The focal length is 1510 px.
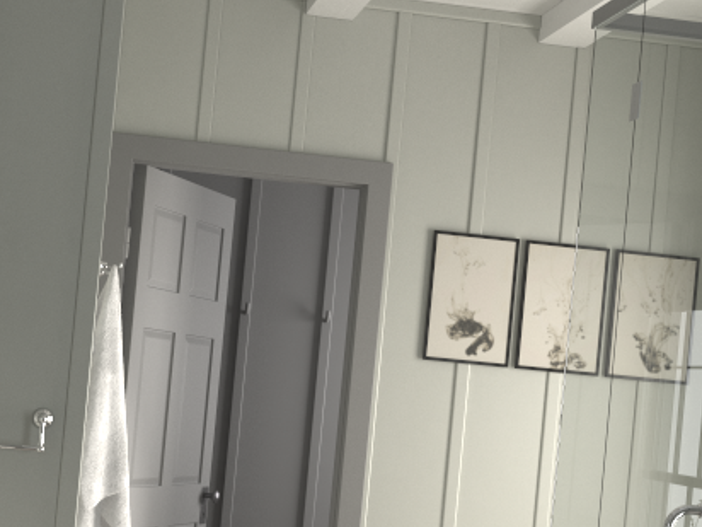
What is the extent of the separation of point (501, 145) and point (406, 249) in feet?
1.68

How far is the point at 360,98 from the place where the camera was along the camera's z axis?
5414 mm

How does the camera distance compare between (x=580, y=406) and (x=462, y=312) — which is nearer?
(x=580, y=406)

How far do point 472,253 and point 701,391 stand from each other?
2489mm

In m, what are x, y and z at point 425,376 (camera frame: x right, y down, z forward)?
(0.26, 0.40, 5.39)

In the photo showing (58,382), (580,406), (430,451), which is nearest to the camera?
(580,406)

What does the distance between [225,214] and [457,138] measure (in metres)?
1.02

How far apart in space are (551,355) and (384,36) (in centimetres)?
128

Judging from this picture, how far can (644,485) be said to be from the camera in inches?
126

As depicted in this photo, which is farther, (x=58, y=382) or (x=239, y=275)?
(x=239, y=275)

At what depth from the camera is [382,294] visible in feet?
17.6

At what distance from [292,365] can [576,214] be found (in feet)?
5.37

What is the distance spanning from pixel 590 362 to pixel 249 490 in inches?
127

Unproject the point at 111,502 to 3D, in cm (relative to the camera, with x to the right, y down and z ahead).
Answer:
(-69, 69, 429)

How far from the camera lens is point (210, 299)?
5.88m

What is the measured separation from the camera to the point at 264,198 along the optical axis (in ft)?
21.8

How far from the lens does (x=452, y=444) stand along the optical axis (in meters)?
5.39

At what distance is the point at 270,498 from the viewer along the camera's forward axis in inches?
258

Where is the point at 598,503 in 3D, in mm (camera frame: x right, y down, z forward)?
(554, 541, 3424)

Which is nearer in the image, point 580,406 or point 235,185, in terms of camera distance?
point 580,406

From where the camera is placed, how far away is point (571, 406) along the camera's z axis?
367 cm

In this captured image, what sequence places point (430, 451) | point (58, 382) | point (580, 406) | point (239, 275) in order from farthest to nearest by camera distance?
1. point (239, 275)
2. point (430, 451)
3. point (58, 382)
4. point (580, 406)

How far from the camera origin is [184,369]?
18.6ft
